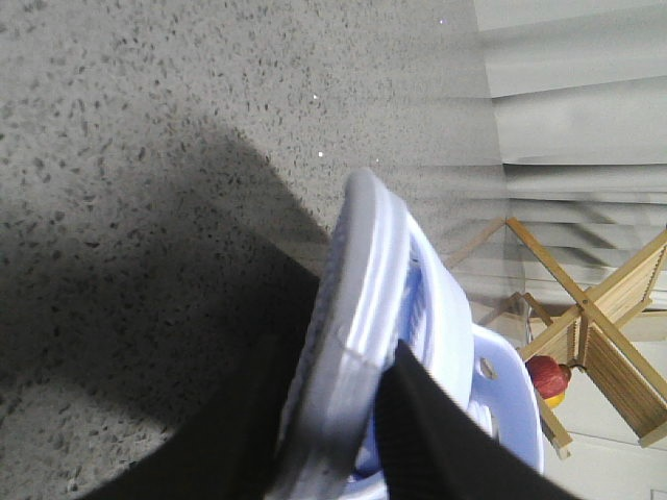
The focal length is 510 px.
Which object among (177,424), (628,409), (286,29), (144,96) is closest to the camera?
(144,96)

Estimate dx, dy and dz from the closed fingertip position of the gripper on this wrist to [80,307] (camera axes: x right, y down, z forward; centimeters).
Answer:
(-6.6, -1.2, 2.0)

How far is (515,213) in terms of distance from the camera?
1064 millimetres

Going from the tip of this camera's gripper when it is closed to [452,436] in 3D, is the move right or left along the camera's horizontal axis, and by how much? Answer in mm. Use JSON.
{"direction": "right", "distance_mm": 18}

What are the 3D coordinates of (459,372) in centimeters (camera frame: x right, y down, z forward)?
(3.6, 4.1, 14.9)

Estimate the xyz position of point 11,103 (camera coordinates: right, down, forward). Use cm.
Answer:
(-7.2, -2.8, 11.7)

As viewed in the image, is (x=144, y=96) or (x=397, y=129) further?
(x=397, y=129)

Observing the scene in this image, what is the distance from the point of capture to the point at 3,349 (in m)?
0.118

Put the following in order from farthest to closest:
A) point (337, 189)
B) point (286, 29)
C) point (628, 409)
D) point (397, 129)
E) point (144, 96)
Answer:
point (628, 409) > point (397, 129) > point (337, 189) > point (286, 29) > point (144, 96)

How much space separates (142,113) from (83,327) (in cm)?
6.2

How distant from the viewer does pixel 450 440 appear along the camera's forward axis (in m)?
0.076

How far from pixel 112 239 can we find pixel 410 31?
0.959ft

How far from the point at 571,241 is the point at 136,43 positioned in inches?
44.37

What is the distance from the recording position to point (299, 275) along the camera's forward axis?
0.244 m

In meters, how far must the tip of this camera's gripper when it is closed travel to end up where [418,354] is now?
0.032

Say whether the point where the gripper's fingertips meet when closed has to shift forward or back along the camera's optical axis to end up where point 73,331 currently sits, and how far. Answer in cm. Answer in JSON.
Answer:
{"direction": "forward", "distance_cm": 1.9}

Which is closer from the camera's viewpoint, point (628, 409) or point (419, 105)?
point (419, 105)

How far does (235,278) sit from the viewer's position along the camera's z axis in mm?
197

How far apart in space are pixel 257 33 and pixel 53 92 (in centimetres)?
9.4

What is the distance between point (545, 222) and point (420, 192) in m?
0.746

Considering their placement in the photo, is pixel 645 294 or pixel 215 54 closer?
pixel 215 54

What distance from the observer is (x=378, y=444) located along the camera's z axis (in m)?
0.111

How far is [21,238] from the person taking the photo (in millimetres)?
120

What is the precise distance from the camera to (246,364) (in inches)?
3.80

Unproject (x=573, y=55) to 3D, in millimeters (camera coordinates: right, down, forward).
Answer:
(283, -205, 612)

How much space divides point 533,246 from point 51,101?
870mm

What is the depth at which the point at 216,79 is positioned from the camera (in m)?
0.180
